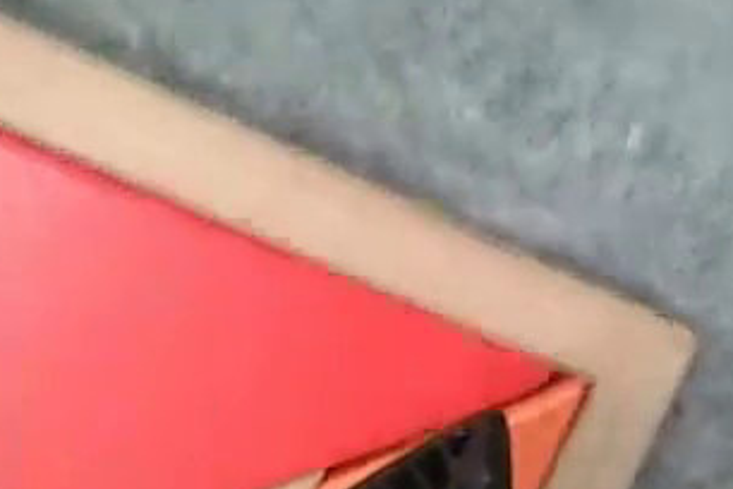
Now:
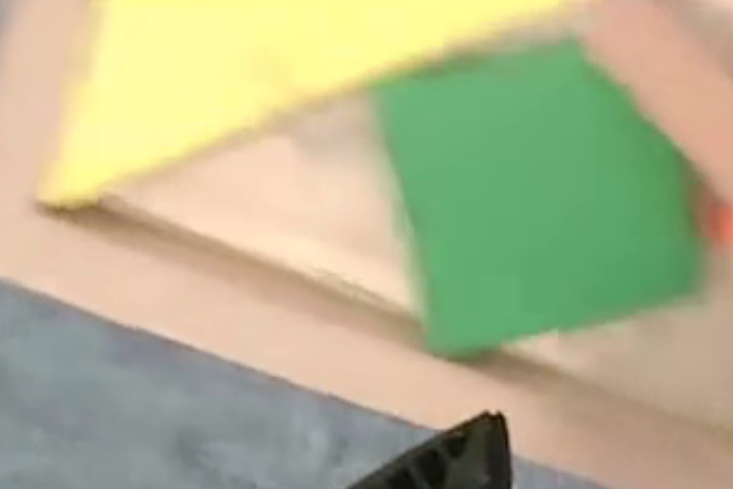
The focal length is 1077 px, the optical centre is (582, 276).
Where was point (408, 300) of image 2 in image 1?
out of view
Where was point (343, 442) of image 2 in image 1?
out of view
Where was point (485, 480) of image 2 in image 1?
on the gripper
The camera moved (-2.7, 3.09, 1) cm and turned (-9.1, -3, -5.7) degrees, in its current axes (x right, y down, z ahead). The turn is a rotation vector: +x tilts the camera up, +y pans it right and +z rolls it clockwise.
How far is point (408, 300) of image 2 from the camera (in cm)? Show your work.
Same point in image 1: out of view, so can't triangulate
Depth ≈ 14.4 cm
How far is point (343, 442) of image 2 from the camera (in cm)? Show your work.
Same point in image 1: out of view, so can't triangulate
Depth ≈ 15.2 cm
